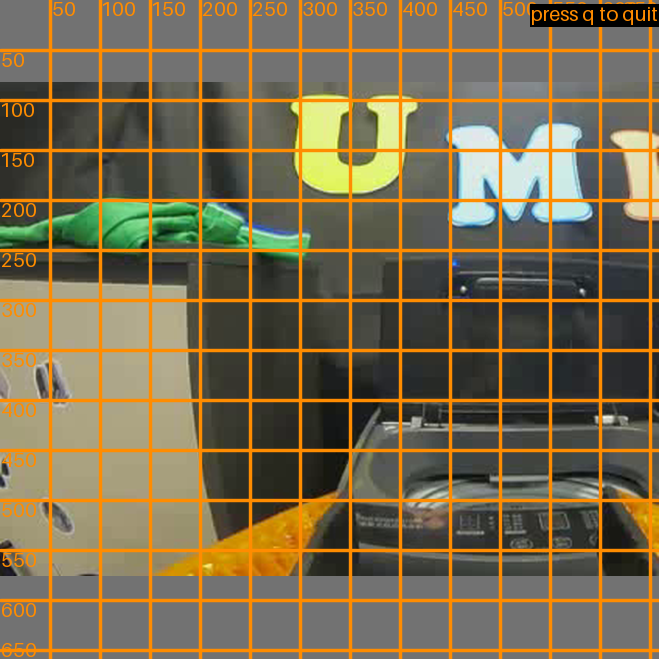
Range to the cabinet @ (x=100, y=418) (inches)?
14.9 in
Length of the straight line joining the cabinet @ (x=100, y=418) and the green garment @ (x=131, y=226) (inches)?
6.6 in
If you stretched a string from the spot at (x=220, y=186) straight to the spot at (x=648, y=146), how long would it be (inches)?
44.7 in
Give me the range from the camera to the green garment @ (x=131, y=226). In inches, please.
14.0 in
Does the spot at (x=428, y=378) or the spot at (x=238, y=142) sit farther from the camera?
the spot at (x=238, y=142)
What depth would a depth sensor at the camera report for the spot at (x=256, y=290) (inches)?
18.1 in
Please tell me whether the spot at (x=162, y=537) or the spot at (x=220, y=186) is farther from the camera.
the spot at (x=220, y=186)
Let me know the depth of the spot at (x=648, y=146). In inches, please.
42.6 in
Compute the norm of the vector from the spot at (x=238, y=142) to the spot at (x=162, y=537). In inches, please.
43.0 in
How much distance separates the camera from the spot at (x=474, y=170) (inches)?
44.4 in
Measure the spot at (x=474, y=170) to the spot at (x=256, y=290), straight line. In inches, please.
34.5 in
